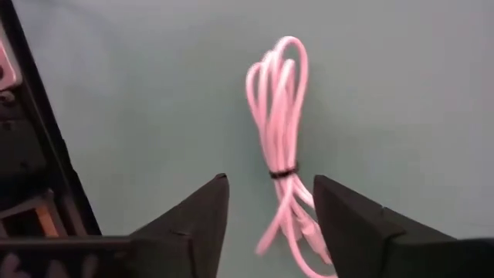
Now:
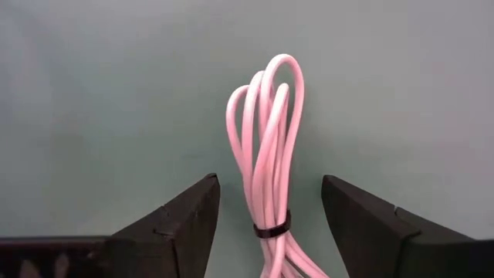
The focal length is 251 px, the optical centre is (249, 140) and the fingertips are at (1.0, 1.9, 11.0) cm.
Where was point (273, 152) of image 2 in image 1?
[283, 109]
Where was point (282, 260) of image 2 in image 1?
[290, 197]
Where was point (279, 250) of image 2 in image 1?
[289, 189]
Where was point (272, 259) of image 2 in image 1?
[283, 196]
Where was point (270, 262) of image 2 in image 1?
[281, 198]
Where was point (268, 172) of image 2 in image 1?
[279, 125]
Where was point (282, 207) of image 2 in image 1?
[291, 153]
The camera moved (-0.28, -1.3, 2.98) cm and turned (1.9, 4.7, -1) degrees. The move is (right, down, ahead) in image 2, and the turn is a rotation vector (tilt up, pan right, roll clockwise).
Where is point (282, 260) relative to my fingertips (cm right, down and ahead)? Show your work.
Same point in image 1: (290, 197)
Lens distortion: small
Corrected for the turn = (290, 197) rotated by (-1.9, -4.7, 1) degrees = (268, 206)
Parallax in y = 206 − 260 = -54 px
Pixels from centre = 206 − 140 = 66 px
Depth = (focal length × move down − pixels from centre × move ahead) ÷ parallax = (251 × (-1.3) − 66 × 2.98) ÷ (-54) = (-326.3 − 196.68) ÷ (-54) = -522.98 ÷ (-54) = 9.7 cm
Right of the camera = (x − centre x) × depth ÷ focal length = (282 − 249) × 9.7 ÷ 251 = 1.3 cm
Down from the camera = (y − centre y) × depth ÷ focal length = (260 − 140) × 9.7 ÷ 251 = 4.6 cm
From the fingertips = (right, down, depth) − fingertips = (1.3, 4.6, 9.7) − (1.0, 1.9, 11.0) = (0.3, 2.7, -1.3) cm
Is that point where the fingertips would close? no
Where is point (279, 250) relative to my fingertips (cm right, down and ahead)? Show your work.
Same point in image 1: (289, 189)
Lens distortion: small
Corrected for the turn = (289, 189) rotated by (-1.9, -4.7, 1) degrees = (267, 198)
Parallax in y = 198 − 250 = -52 px
Pixels from centre = 198 − 140 = 58 px
Depth = (focal length × move down − pixels from centre × move ahead) ÷ parallax = (251 × (-1.3) − 58 × 2.98) ÷ (-52) = (-326.3 − 172.84) ÷ (-52) = -499.14 ÷ (-52) = 9.6 cm
Right of the camera = (x − centre x) × depth ÷ focal length = (279 − 249) × 9.6 ÷ 251 = 1.1 cm
Down from the camera = (y − centre y) × depth ÷ focal length = (250 − 140) × 9.6 ÷ 251 = 4.2 cm
From the fingertips = (right, down, depth) − fingertips = (1.1, 4.2, 9.6) − (1.0, 1.9, 11.0) = (0.1, 2.3, -1.4) cm
Is that point where the fingertips would close? maybe
